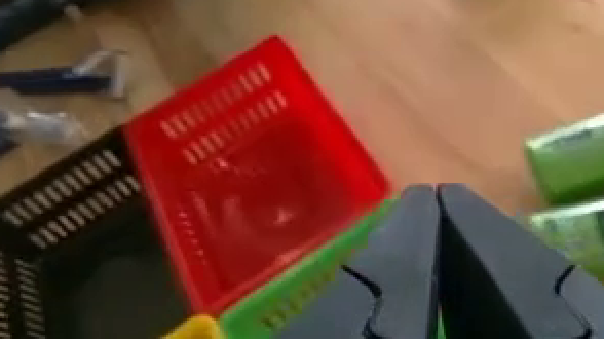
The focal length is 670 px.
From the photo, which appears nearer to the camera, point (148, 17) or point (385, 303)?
point (385, 303)

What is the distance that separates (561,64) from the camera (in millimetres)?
403

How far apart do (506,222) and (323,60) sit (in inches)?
15.86

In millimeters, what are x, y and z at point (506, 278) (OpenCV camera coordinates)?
(22, 12, 72)

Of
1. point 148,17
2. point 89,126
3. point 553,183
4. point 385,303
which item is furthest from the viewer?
point 148,17

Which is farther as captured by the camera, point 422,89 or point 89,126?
point 89,126

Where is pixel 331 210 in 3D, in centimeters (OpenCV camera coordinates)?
(1.9, 2.4, 40.2)

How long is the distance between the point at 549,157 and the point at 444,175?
0.067 metres

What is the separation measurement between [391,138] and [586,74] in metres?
0.129

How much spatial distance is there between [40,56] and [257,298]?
37.7 centimetres

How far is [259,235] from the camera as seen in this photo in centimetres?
41.3

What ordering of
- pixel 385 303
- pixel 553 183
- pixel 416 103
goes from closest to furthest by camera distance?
pixel 385 303, pixel 553 183, pixel 416 103

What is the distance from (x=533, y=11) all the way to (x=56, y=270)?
35.9 cm

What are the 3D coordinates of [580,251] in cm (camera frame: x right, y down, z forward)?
(13.5, 4.0, 31.4)

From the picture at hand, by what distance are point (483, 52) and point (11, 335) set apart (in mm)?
328

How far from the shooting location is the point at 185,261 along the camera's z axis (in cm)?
35.7

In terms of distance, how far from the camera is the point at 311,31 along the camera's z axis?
50.0 cm

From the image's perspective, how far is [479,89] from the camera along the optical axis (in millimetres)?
417

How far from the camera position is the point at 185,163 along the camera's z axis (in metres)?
0.453

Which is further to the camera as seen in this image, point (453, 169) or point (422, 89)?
point (422, 89)

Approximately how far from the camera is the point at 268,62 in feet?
1.415

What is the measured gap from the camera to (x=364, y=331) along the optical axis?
62 millimetres

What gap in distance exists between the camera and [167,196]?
1.310 feet
